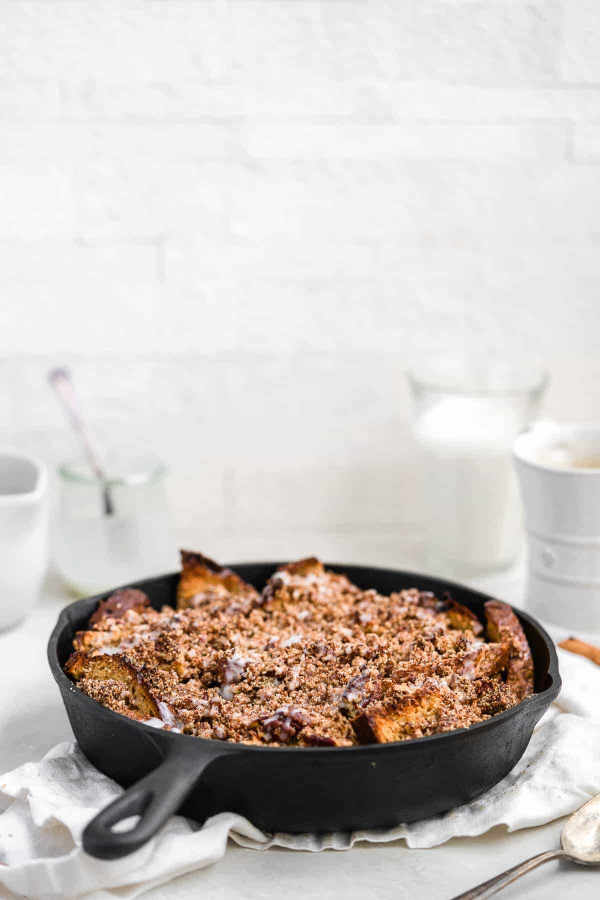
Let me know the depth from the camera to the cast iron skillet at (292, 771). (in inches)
That's 27.7 inches.
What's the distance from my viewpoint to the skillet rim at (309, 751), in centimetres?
69.8 centimetres, roughly.
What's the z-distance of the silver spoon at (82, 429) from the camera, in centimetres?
102.6 centimetres from the camera.
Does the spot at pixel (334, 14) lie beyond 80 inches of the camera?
No
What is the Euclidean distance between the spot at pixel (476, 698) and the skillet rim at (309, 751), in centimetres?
About 11.5 centimetres.
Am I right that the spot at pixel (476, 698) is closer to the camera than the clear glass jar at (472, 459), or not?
Yes
